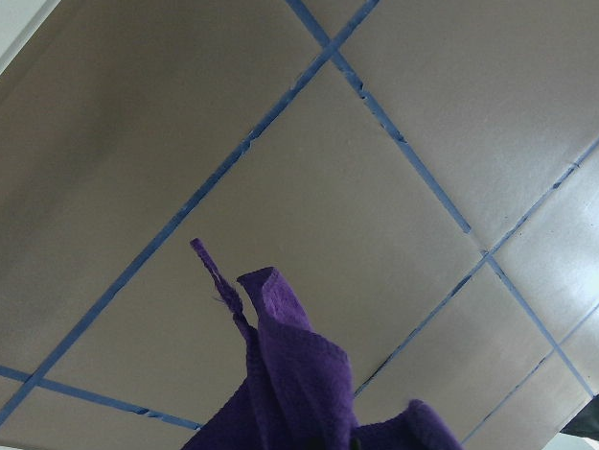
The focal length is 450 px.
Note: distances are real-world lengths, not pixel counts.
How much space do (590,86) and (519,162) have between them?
0.13m

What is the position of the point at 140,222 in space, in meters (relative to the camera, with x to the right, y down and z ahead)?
(-0.135, -0.002, 0.379)

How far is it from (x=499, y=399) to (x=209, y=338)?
2.206 ft

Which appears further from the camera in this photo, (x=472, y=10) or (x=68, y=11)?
(x=472, y=10)

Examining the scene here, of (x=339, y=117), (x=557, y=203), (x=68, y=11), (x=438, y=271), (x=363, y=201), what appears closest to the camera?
(x=68, y=11)

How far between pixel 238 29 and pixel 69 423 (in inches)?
15.98

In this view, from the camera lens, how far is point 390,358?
2.100ft

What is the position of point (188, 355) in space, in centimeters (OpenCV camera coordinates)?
(-11.7, 13.8, 47.1)

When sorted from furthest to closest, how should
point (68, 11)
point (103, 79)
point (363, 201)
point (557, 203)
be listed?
point (557, 203), point (363, 201), point (103, 79), point (68, 11)

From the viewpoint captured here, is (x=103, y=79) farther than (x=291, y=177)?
No

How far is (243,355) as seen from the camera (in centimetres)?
50.6

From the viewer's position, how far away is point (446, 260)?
59.2 cm

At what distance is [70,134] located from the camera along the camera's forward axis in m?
0.32

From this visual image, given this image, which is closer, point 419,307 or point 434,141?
point 434,141

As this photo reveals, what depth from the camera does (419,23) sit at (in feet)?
1.34

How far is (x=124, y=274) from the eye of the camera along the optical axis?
15.55 inches

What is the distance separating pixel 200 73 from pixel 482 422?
2.869ft

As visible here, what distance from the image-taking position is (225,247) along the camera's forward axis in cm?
42.9

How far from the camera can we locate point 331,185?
451 mm

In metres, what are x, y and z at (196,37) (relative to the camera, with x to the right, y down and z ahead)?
(-0.076, -0.139, 0.332)

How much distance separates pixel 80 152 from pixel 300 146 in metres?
0.18

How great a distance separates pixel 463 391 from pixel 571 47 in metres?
0.57

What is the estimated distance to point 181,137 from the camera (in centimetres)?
36.1
